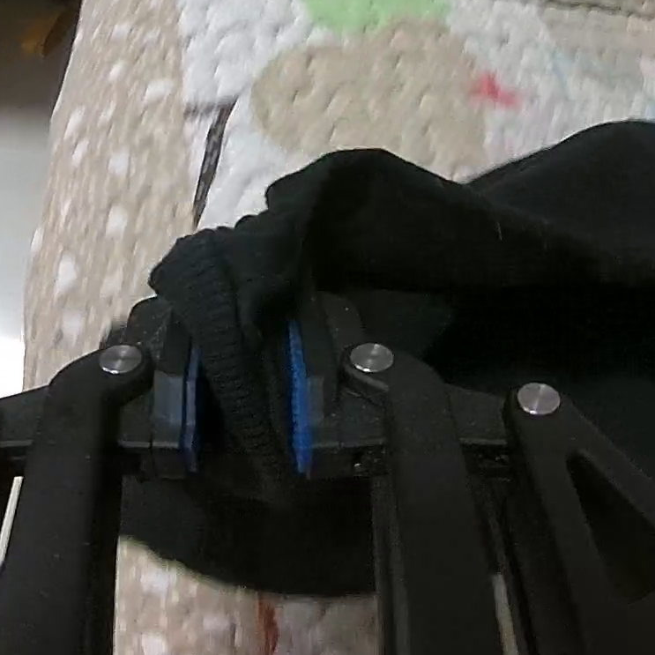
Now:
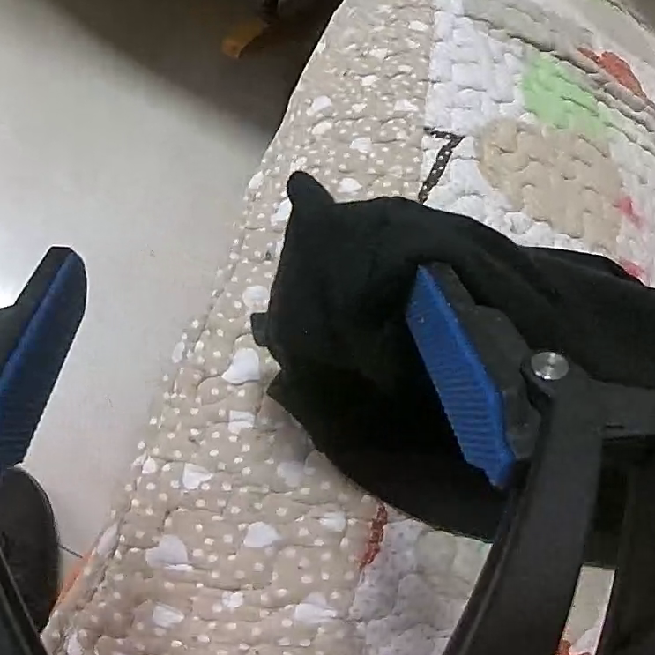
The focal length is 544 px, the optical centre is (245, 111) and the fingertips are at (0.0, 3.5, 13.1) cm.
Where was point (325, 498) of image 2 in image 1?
[199, 601]
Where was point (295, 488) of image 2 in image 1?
[166, 598]
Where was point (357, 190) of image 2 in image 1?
[125, 227]
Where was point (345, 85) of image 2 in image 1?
[93, 87]
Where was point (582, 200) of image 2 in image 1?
[421, 112]
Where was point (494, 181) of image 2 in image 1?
[291, 141]
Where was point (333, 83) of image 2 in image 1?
[83, 88]
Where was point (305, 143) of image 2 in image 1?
[69, 176]
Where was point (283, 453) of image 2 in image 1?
[141, 563]
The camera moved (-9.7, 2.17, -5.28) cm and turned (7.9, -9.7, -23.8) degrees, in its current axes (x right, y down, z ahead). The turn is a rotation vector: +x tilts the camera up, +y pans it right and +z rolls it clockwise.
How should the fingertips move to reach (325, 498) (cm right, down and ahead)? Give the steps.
Same point in image 1: (199, 601)
Lens distortion: too large to triangulate
Depth by eye ≈ 16.5 cm
Right of the camera ≈ 3.0 cm
Down from the camera ≈ 14.6 cm
Offset = (right, down, depth) - fingertips = (3.0, 14.6, 16.5) - (0.0, 3.5, 13.1) = (3.0, 11.1, 3.4) cm
If I closed now, would that point be between the fingertips? no
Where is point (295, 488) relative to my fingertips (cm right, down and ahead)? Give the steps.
Same point in image 1: (166, 598)
Lens distortion: too large to triangulate
Depth by eye ≈ 17.0 cm
Right of the camera ≈ 1.9 cm
Down from the camera ≈ 14.4 cm
Offset = (right, down, depth) - fingertips = (1.9, 14.4, 17.0) - (0.0, 3.5, 13.1) = (1.9, 10.9, 3.9) cm
If I closed now, would that point be between the fingertips? no
